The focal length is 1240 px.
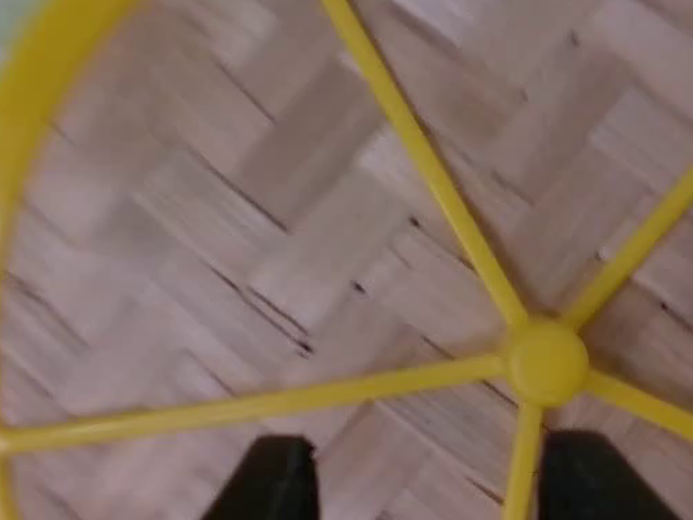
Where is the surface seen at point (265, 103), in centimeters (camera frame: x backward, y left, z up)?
(-22.8, 1.5, 2.9)

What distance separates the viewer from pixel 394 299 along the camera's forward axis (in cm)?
22.0

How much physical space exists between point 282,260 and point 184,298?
19 millimetres

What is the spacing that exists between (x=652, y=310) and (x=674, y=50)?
0.048 meters

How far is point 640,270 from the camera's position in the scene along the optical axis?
219mm

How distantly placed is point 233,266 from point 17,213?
0.043 metres

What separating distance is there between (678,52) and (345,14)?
61mm

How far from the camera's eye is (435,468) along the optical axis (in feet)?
0.722

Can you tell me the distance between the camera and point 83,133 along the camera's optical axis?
9.18 inches

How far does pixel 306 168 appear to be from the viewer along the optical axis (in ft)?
0.737

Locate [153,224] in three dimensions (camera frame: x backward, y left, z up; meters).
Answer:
(-0.229, 0.036, 0.007)

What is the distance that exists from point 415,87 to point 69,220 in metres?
0.069

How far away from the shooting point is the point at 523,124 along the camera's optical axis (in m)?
0.222

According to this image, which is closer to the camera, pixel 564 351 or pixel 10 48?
pixel 564 351

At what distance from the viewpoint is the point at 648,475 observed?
22.1 centimetres

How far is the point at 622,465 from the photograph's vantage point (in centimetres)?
10.6

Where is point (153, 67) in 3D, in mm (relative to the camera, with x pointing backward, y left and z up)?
(-232, 36, 36)

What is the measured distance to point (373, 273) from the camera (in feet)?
0.726
